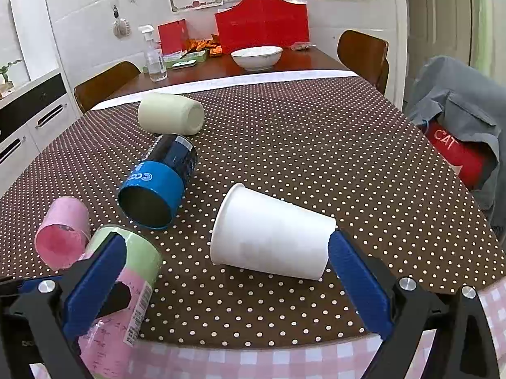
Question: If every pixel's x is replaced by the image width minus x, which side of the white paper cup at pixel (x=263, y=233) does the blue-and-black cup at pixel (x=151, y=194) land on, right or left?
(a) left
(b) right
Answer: (b)

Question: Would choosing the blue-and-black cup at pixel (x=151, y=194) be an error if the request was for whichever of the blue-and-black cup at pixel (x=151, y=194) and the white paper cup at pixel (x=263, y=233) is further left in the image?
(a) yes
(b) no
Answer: (b)

